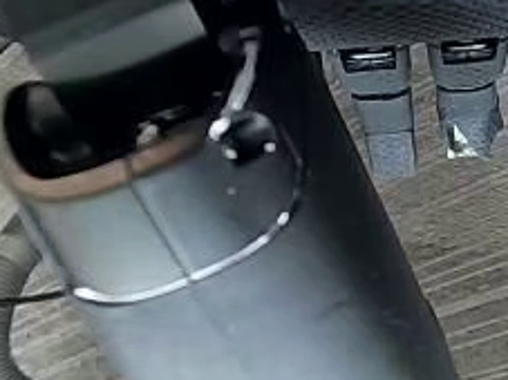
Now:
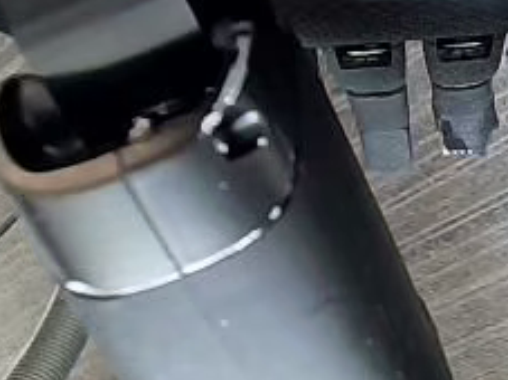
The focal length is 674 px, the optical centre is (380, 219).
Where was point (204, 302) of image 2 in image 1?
moved
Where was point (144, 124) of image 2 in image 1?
on the gripper
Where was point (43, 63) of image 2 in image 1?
on the gripper
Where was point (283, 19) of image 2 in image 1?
on the gripper
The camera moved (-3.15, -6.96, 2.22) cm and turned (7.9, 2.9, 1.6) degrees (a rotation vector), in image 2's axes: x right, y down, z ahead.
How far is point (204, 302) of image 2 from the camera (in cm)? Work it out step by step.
Match in image 1: it moved, so can't triangulate
Depth ≈ 6.7 cm
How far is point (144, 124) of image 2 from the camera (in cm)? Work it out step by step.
Match in image 1: it moves with the camera, so can't triangulate
Depth ≈ 6.3 cm
